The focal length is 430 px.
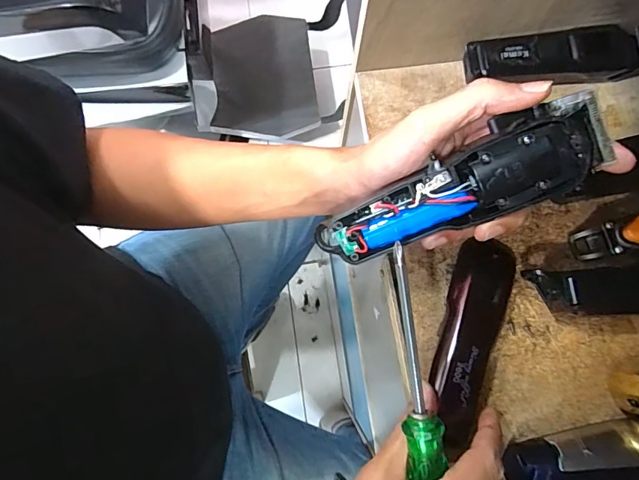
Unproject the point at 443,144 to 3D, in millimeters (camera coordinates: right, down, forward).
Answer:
(74, -57, 260)

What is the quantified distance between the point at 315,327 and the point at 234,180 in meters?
0.884

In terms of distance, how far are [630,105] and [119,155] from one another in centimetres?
42.4

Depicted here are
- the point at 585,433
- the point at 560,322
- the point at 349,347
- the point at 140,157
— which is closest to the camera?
the point at 585,433

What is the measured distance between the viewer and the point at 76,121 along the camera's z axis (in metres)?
0.362

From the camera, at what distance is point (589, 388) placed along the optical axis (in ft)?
1.015

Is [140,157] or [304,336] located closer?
[140,157]

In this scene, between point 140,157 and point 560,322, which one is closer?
point 560,322

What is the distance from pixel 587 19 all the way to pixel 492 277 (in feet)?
0.684

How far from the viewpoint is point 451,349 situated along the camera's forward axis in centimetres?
30.0

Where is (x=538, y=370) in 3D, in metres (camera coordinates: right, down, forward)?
(0.158, 0.094, 0.313)

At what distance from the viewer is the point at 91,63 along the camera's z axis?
0.699 metres

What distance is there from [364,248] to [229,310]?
368 mm

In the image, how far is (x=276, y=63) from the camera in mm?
1136

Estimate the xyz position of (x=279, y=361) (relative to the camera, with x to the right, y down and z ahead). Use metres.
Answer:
(-0.108, 0.327, 1.165)

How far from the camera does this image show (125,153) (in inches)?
14.33

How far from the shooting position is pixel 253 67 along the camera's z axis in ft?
3.733

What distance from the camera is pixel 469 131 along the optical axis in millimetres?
271

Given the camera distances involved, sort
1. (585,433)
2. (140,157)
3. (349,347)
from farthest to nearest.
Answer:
(349,347) → (140,157) → (585,433)

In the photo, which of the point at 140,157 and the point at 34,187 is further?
the point at 140,157

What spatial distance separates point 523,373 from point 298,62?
3.298ft

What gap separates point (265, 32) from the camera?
117.1 cm

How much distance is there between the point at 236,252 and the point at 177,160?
0.939ft
